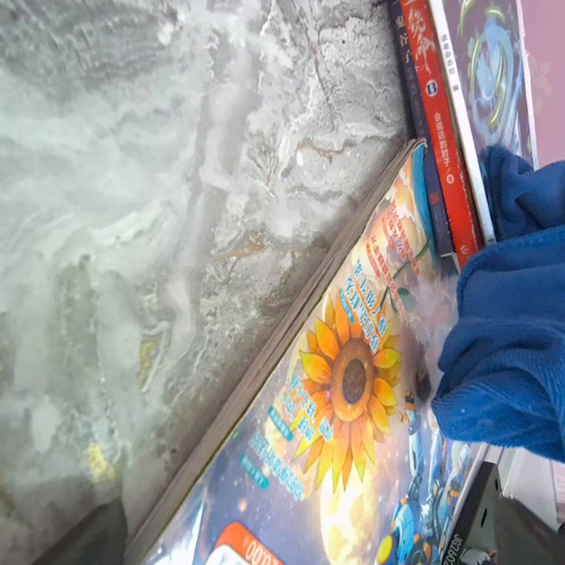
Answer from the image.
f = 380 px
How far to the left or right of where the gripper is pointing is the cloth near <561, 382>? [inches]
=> 3.7 right
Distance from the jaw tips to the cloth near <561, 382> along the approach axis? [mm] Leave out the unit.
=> 51
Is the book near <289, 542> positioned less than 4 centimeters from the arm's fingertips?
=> no
